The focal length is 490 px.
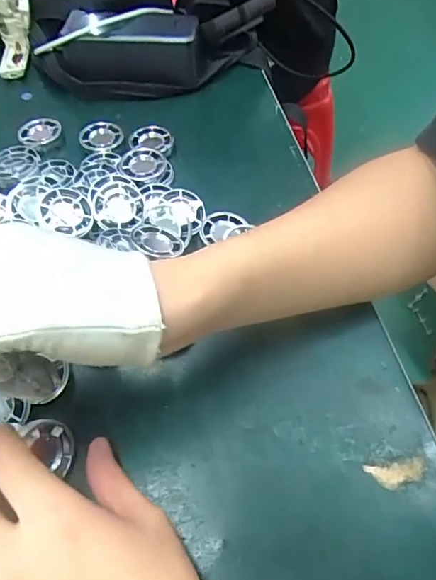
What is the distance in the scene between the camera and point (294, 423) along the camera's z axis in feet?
0.98

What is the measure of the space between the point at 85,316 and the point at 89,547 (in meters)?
0.09

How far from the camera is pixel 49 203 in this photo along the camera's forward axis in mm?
357

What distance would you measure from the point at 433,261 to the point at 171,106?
301 millimetres

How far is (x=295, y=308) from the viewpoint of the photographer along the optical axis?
29.7 cm

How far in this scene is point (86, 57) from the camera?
0.48 meters

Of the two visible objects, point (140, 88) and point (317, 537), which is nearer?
point (317, 537)

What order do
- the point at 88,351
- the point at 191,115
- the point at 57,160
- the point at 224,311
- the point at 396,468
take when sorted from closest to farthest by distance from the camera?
the point at 88,351, the point at 224,311, the point at 396,468, the point at 57,160, the point at 191,115

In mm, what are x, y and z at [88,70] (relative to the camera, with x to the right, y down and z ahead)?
(-128, -217, 486)

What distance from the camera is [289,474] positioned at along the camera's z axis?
28.4 centimetres

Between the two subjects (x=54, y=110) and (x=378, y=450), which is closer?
(x=378, y=450)

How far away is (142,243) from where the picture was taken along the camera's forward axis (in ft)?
1.15

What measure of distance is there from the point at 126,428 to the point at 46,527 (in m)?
0.11

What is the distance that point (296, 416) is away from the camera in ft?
0.99

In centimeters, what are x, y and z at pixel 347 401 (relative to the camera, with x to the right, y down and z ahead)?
(8.1, 7.0, 30.6)

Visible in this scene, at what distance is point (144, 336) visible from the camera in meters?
0.22

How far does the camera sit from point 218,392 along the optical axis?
31.2 cm

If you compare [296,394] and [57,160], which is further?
[57,160]

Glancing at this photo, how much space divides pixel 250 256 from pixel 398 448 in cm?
14.7

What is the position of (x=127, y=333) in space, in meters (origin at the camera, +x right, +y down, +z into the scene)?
(-0.039, 0.019, 0.211)

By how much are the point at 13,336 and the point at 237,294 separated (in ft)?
0.36

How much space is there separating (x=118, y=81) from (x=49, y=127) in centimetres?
8.6

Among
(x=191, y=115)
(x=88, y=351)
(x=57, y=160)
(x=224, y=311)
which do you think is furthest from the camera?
(x=191, y=115)
